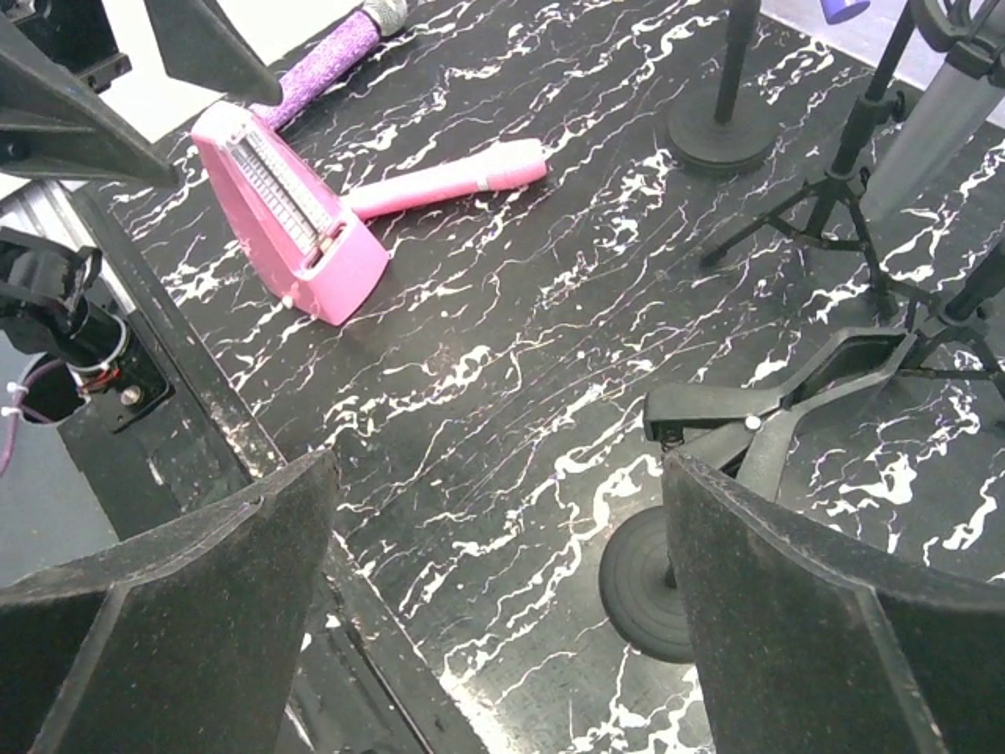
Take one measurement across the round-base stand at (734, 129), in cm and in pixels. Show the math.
True size ~ 10.6 cm
Endpoints: (668, 129), (779, 129)
Size in the image = 779 - 668 = 111 px
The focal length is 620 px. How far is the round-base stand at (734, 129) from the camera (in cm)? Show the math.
Distance = focal length * true size / size in the image = 620 * 10.6 / 111 = 59.2 cm
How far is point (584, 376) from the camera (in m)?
0.53
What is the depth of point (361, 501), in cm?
51.6
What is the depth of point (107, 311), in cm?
62.8
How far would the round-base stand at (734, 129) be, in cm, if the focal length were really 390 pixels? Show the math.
Distance = focal length * true size / size in the image = 390 * 10.6 / 111 = 37.2 cm
